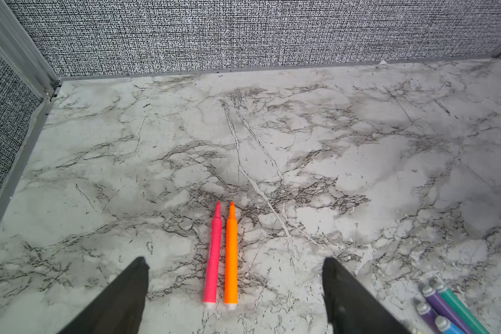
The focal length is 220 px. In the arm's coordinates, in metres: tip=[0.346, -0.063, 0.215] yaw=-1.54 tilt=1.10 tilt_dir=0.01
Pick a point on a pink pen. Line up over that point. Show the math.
Pink pen: at (209, 299)
Going straight down, the gripper lands at: (224, 297)
Gap right in the picture: about -0.017 m
Gap up in the picture: about -0.002 m
Picture right, in the arm's axes = (cos(yaw), sin(yaw)) = (cos(-1.54), sin(-1.54)) = (0.031, -1.000)
Picture up, in the arm's axes = (-sin(yaw), cos(yaw)) = (1.000, 0.031)
Move = gap right * picture right + gap up * picture up = -0.017 * (0.031, -1.000) + (-0.002) * (1.000, 0.031) = (-0.003, 0.017) m
New position = tip + move = (0.346, -0.063) + (-0.003, 0.017) = (0.343, -0.046) m
Distance to move = sqrt((-0.003)^2 + 0.017^2) = 0.017 m
Already lined up (within 0.02 m)? 0.017 < 0.02, so yes
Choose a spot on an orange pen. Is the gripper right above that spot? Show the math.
Orange pen: at (230, 225)
Going straight down, the gripper lands at: (224, 297)
Gap right in the picture: about 0.007 m
Gap up in the picture: about 0.078 m
Picture right, in the arm's axes = (cos(yaw), sin(yaw)) = (cos(-1.54), sin(-1.54)) = (0.031, -1.000)
Picture up, in the arm's axes = (-sin(yaw), cos(yaw)) = (1.000, 0.031)
Move = gap right * picture right + gap up * picture up = 0.007 * (0.031, -1.000) + 0.078 * (1.000, 0.031) = (0.078, -0.005) m
New position = tip + move = (0.346, -0.063) + (0.078, -0.005) = (0.424, -0.068) m
Distance to move = sqrt(0.078^2 + (-0.005)^2) = 0.078 m
Lined up (within 0.02 m)? 0.078 >= 0.02, so no
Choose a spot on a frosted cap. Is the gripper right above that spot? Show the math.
Frosted cap: at (427, 291)
Going straight down, the gripper lands at: (224, 297)
Gap right in the picture: about 0.259 m
Gap up in the picture: about 0.005 m
Picture right, in the arm's axes = (cos(yaw), sin(yaw)) = (cos(-1.54), sin(-1.54)) = (0.031, -1.000)
Picture up, in the arm's axes = (-sin(yaw), cos(yaw)) = (1.000, 0.031)
Move = gap right * picture right + gap up * picture up = 0.259 * (0.031, -1.000) + 0.005 * (1.000, 0.031) = (0.013, -0.259) m
New position = tip + move = (0.346, -0.063) + (0.013, -0.259) = (0.359, -0.322) m
Distance to move = sqrt(0.013^2 + (-0.259)^2) = 0.259 m
Lined up (within 0.02 m)? 0.259 >= 0.02, so no
